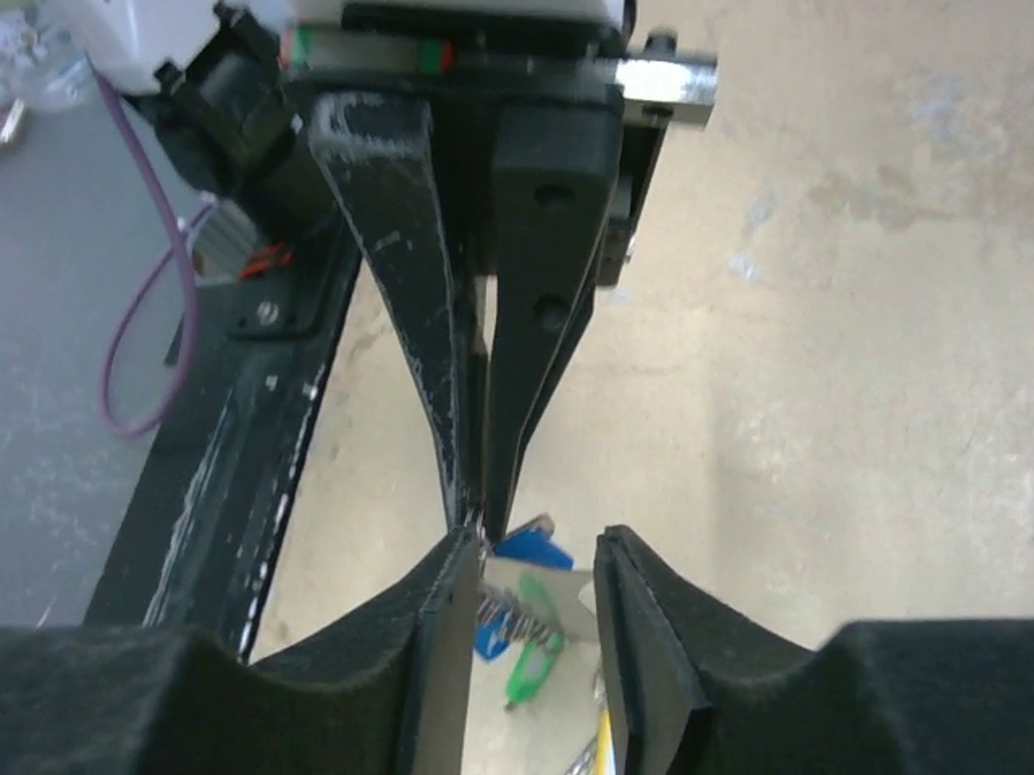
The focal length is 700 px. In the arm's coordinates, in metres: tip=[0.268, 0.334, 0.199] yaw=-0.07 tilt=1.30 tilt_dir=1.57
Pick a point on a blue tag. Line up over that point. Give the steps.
Blue tag: at (529, 549)
Spot straight below the gripper: (659, 646)
Error right in the image ≈ -0.018 m
Error up in the image ≈ 0.009 m
Image right, in the arm's axes = (cos(yaw), sin(yaw)) = (cos(-0.07), sin(-0.07)) = (0.998, -0.070)
Image up, in the arm's axes = (-sin(yaw), cos(yaw)) = (0.070, 0.998)
Move = error right × image right + error up × image up = -0.018 × (0.998, -0.070) + 0.009 × (0.070, 0.998) = (-0.017, 0.010) m
Target = tip + move = (0.268, 0.334) + (-0.017, 0.010) = (0.251, 0.344) m
Length of the move = √((-0.017)² + 0.010²) = 0.01972 m
Already lined up (within 0.02 m)? 0.01972 < 0.02, so yes
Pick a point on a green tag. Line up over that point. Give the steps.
Green tag: at (537, 666)
Spot straight below the gripper: (659, 646)
Error right in the image ≈ -0.055 m
Error up in the image ≈ -0.007 m
Image right, in the arm's axes = (cos(yaw), sin(yaw)) = (cos(-0.07), sin(-0.07)) = (0.998, -0.070)
Image up, in the arm's axes = (-sin(yaw), cos(yaw)) = (0.070, 0.998)
Move = error right × image right + error up × image up = -0.055 × (0.998, -0.070) + (-0.007) × (0.070, 0.998) = (-0.055, -0.003) m
Target = tip + move = (0.268, 0.334) + (-0.055, -0.003) = (0.213, 0.331) m
Length of the move = √((-0.055)² + (-0.003)²) = 0.055 m
Already lined up (within 0.02 m)? 0.055 ≥ 0.02, so no
